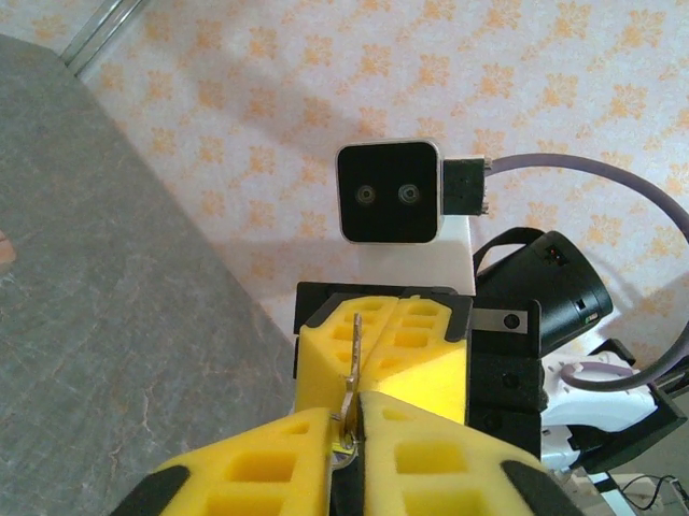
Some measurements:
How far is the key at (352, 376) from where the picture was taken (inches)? approx. 3.9 in
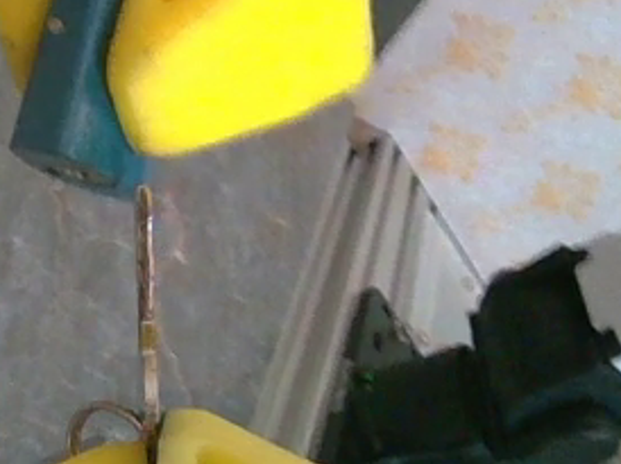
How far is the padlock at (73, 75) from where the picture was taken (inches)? approx. 3.6 in
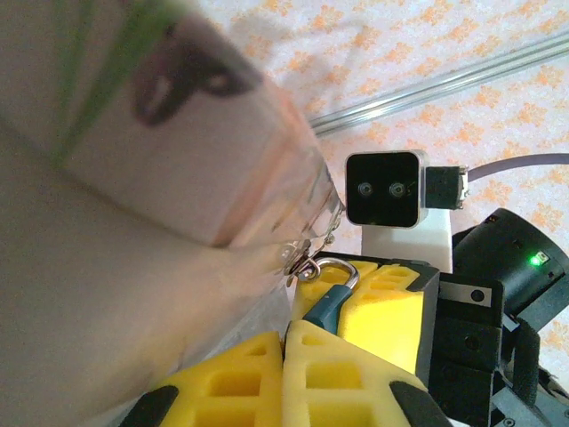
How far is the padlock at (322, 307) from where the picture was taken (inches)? approx. 4.5 in
